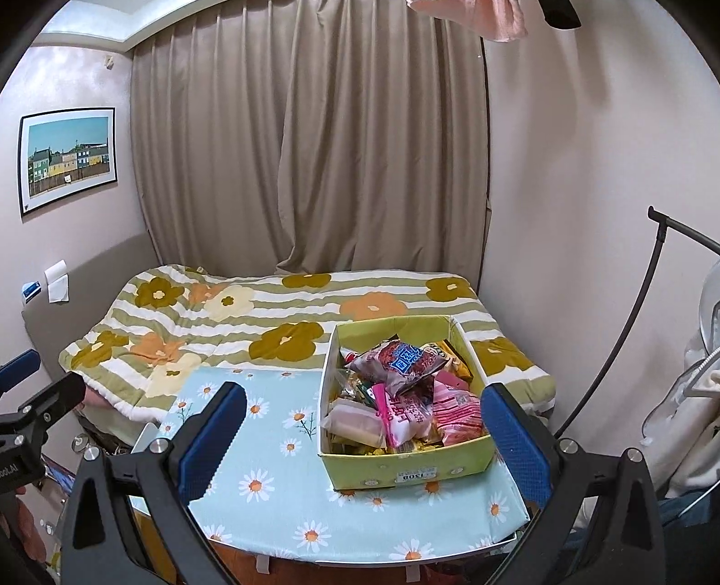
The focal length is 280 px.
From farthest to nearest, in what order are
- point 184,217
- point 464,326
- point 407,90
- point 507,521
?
1. point 184,217
2. point 407,90
3. point 464,326
4. point 507,521

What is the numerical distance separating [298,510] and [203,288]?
1.461m

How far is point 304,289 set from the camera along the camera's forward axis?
141.4 centimetres

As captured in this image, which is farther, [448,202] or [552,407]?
[448,202]

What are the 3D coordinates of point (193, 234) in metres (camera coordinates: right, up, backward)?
(-1.135, 0.406, -1.636)

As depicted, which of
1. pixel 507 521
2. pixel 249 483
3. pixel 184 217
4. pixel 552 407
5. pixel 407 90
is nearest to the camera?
pixel 507 521

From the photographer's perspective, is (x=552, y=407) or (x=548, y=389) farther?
(x=552, y=407)

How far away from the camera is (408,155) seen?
1360 millimetres

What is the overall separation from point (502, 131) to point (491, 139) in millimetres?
145

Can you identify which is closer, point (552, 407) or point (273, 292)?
point (552, 407)

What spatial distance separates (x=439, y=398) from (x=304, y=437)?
0.262m

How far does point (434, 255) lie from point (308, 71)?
1.312 meters

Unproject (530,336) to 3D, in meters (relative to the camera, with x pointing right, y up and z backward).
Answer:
(0.729, -0.179, -1.021)

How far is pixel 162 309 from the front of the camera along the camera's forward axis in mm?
1157

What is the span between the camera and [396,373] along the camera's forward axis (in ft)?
1.230

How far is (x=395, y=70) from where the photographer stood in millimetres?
1142

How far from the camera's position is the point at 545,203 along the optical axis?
87.0 cm

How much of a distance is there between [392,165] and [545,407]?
1.342 meters

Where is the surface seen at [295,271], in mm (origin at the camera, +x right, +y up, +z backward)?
(-399, 132, -1693)

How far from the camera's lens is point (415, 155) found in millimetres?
1391

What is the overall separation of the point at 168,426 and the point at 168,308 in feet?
3.096

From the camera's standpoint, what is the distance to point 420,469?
0.314 meters

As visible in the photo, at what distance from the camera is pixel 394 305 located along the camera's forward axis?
1.242 metres
